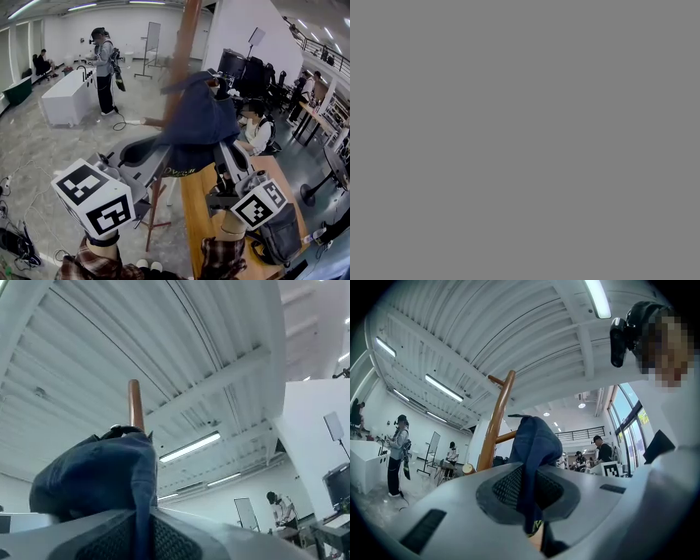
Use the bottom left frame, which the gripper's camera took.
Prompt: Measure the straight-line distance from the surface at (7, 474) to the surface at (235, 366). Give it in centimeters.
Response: Around 563.1 cm, point to point.

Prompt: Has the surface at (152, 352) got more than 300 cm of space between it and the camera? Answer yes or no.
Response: No.

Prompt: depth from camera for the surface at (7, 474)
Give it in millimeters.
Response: It's roughly 2223 mm from the lens.

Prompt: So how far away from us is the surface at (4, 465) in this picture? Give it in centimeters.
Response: The surface at (4, 465) sits about 211.0 cm away.

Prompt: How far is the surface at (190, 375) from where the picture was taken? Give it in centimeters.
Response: Roughly 172.2 cm.

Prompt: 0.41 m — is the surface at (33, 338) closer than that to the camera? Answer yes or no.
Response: No.

